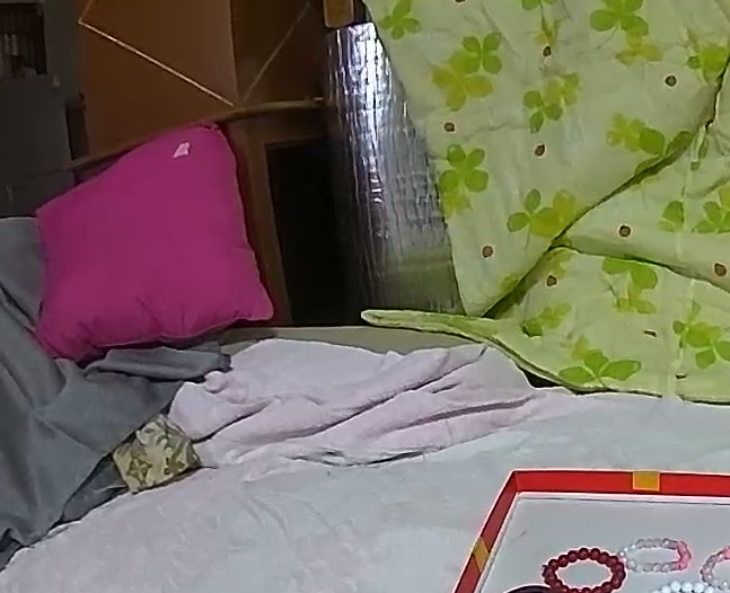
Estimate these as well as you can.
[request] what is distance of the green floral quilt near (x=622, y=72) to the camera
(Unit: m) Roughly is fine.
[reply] approximately 0.99 m
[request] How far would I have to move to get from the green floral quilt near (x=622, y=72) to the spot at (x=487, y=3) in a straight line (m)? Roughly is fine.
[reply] approximately 0.27 m
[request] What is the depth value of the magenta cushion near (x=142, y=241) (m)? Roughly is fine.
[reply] approximately 1.06 m
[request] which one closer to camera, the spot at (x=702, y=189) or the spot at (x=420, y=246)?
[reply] the spot at (x=702, y=189)
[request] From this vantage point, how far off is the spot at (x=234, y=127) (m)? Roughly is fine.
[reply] approximately 1.16 m
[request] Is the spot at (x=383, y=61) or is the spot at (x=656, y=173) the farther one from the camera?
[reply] the spot at (x=383, y=61)
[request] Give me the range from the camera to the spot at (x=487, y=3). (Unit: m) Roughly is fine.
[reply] approximately 1.11 m
